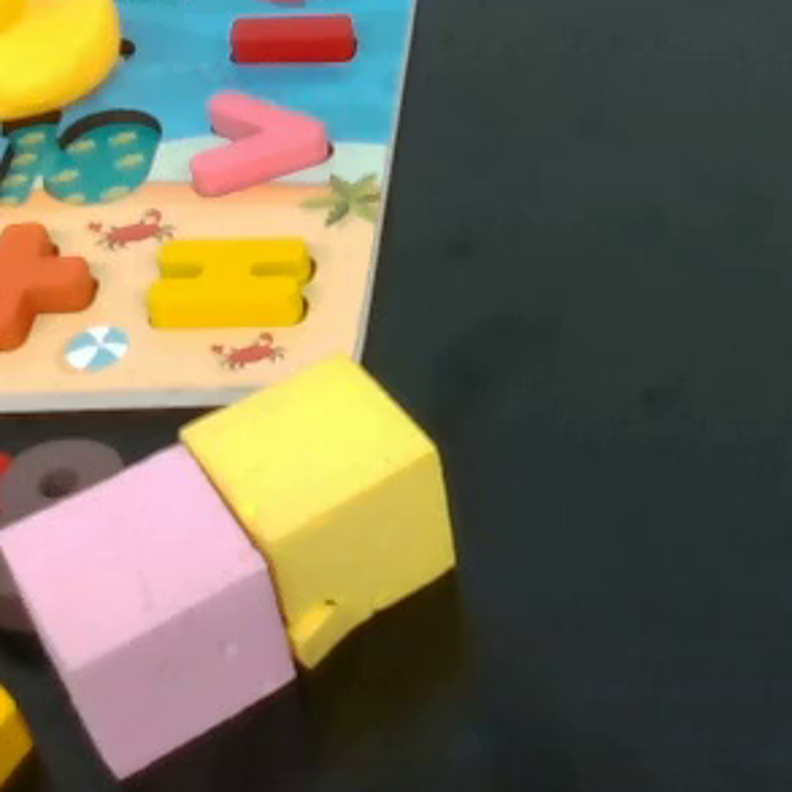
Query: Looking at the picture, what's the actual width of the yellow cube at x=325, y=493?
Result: Roughly 0.035 m.
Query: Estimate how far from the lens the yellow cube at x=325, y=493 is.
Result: Roughly 0.283 m.
